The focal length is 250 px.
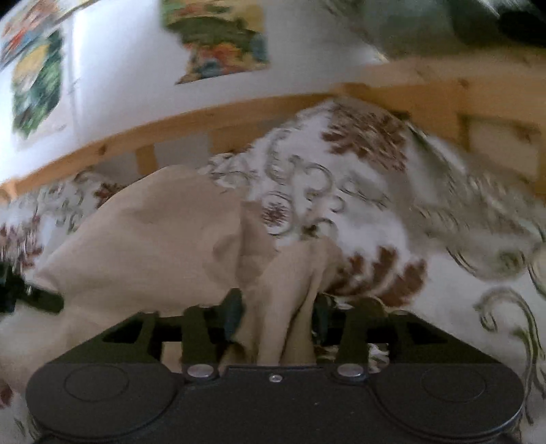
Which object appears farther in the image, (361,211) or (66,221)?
(66,221)

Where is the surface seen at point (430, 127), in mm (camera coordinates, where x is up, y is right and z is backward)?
(177, 253, -337)

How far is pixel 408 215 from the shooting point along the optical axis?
0.783 feet

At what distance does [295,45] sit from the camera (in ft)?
1.724

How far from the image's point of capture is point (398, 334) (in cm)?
6.9

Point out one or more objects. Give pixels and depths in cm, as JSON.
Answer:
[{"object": "wooden rail", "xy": [410, 89], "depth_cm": 35.8}, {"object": "bedspread", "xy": [341, 205], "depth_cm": 27.7}]

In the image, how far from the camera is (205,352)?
0.062 m

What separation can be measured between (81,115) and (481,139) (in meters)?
0.870

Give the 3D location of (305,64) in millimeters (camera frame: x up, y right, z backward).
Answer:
(442, 75, -551)

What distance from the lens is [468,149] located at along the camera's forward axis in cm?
28.9

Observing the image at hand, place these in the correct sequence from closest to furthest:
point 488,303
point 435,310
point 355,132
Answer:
point 488,303 < point 435,310 < point 355,132

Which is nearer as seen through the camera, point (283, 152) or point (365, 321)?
point (365, 321)

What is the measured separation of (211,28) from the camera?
46.8 centimetres

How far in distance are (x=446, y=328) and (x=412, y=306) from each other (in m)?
0.030

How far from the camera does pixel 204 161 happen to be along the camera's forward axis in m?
0.560

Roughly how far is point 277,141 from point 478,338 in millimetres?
410

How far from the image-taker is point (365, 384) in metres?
0.049

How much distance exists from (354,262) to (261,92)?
20.93 inches
